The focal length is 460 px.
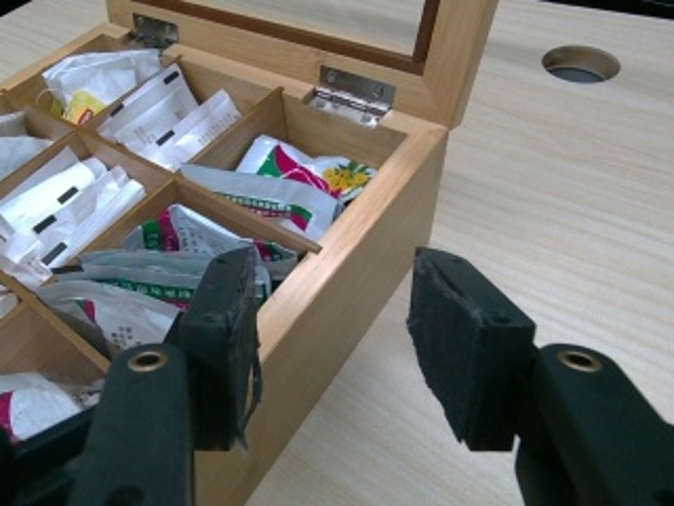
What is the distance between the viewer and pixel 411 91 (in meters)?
0.194

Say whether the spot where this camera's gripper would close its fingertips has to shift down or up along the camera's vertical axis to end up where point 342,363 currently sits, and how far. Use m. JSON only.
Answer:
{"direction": "down", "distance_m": 0.043}

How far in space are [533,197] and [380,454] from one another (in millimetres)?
166

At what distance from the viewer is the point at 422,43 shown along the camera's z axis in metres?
0.183

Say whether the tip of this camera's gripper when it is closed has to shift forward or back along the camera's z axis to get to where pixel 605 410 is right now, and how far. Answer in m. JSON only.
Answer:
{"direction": "back", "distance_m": 0.053}

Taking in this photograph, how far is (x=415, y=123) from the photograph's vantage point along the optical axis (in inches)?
7.58

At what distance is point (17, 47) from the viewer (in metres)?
0.418

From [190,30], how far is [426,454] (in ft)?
0.781

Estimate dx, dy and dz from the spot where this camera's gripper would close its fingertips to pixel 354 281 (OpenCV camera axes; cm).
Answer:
(0.8, 0.4, 5.8)

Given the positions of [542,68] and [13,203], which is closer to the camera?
[13,203]

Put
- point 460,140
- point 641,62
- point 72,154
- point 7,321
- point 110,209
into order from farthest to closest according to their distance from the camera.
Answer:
1. point 641,62
2. point 460,140
3. point 72,154
4. point 110,209
5. point 7,321

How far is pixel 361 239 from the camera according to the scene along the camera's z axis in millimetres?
158

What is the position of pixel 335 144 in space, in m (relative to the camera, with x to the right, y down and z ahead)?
(-0.001, -0.050, 0.212)

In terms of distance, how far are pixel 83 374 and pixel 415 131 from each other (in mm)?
162

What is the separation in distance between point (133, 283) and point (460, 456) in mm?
140

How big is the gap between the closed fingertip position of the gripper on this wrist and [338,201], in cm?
5.5

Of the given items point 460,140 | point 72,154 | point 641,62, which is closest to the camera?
point 72,154

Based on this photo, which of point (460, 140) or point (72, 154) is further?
point (460, 140)

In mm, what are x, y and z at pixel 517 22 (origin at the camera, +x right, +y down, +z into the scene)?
(146, -188, 386)

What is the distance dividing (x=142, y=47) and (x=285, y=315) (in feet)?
0.668

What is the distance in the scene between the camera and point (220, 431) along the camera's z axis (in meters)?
0.073

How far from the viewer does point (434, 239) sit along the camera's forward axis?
252mm

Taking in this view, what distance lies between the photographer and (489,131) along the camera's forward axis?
0.303m

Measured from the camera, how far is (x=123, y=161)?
19.5 centimetres

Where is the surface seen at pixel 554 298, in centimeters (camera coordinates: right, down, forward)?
(10.3, 2.1, 22.7)

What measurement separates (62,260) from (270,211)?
0.255 ft
